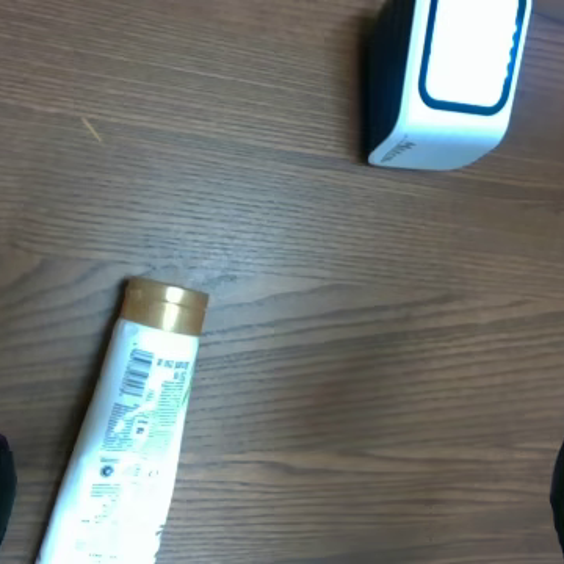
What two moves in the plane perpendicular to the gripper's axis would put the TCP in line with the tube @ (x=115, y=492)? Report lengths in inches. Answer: 3.6in to the left; 6.2in down
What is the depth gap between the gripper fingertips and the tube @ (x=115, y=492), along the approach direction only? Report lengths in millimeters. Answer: around 133mm
